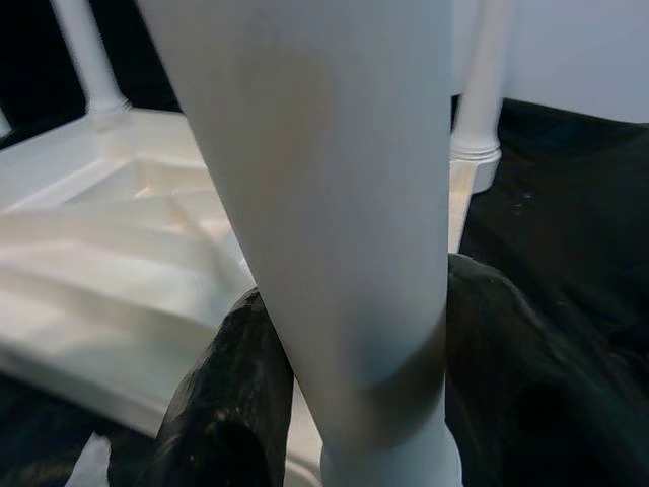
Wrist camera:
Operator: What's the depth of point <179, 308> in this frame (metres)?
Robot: around 0.271 metres
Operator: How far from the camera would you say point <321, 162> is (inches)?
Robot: around 2.1 inches
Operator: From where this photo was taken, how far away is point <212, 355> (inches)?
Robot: around 2.5 inches
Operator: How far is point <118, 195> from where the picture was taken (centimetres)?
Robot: around 38.5 centimetres
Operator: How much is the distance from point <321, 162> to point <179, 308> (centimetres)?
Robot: around 24.5 centimetres
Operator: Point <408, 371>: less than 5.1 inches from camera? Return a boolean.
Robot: true
